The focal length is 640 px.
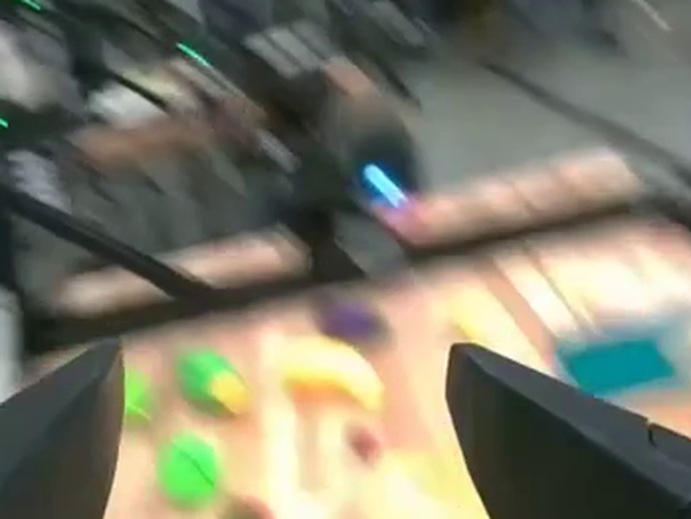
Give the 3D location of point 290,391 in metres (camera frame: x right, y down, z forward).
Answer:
(-0.053, 0.121, 0.596)

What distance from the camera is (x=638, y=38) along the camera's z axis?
415.0 cm

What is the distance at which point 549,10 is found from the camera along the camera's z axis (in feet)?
14.72

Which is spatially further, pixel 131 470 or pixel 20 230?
pixel 20 230

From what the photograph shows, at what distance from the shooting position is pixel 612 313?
61.9cm

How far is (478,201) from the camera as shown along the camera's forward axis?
0.84 m

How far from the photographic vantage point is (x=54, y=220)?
659 millimetres

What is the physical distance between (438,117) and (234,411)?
3.20m

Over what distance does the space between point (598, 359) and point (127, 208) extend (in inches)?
60.49

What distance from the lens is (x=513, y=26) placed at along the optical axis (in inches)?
178.08

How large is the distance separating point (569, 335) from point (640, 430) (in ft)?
1.80

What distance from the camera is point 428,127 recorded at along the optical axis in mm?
3509

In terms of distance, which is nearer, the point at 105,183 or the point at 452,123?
the point at 105,183

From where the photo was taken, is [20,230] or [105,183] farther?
[105,183]

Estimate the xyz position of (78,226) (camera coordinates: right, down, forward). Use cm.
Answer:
(-29.1, -3.6, 66.8)

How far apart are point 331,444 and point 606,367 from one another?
0.700 feet

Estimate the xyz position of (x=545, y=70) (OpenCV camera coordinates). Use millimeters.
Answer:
(1131, -1093, 3939)

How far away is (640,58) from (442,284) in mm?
3607

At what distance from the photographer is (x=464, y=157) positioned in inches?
120.69

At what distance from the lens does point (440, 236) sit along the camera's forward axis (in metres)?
0.77

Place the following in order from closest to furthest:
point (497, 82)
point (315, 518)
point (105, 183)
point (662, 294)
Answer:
point (315, 518)
point (662, 294)
point (105, 183)
point (497, 82)

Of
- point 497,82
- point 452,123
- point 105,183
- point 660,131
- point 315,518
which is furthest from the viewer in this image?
point 497,82

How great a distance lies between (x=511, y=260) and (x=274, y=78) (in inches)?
14.21
